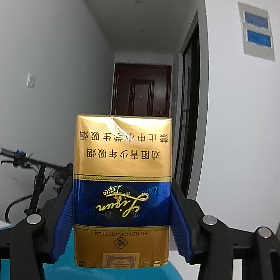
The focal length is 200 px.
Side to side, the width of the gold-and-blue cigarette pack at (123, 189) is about 4.9 cm.
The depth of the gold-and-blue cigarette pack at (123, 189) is 9.4 cm.
